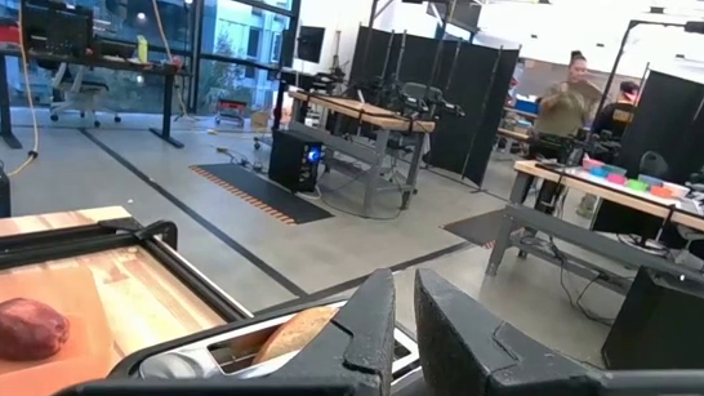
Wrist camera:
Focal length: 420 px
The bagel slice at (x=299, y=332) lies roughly 21.9 centimetres from the fingertips.
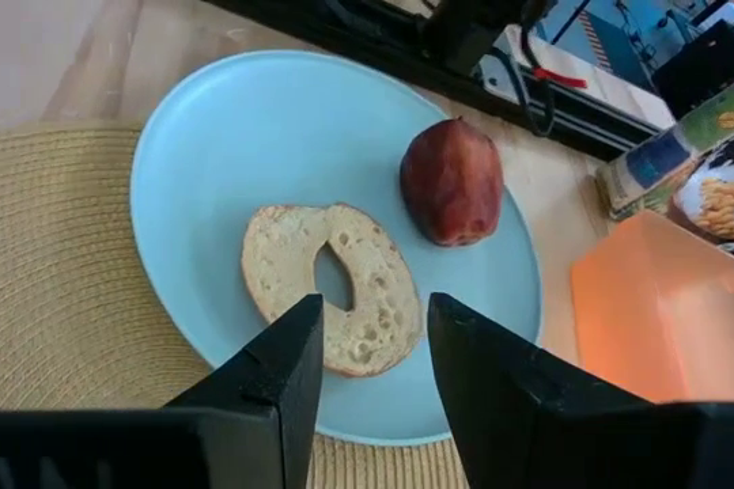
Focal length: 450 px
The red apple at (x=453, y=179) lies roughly 17.7 centimetres from the fingertips.
